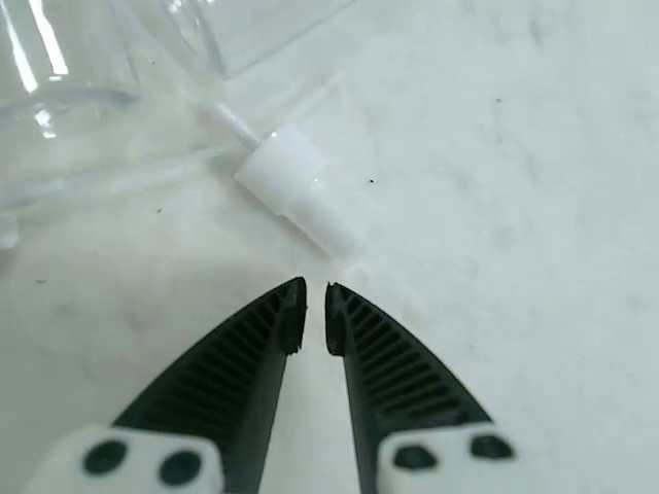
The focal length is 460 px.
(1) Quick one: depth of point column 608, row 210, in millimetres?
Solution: Estimated at 181 mm.
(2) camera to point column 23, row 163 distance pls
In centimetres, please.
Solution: It's about 13.6 cm away.
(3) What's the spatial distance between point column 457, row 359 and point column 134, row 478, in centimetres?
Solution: roughly 11.7 cm
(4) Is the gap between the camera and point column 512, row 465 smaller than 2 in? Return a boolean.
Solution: false
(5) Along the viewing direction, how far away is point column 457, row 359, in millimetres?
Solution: Roughly 162 mm.
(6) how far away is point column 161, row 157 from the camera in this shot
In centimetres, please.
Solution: Somewhere near 14.4 cm.
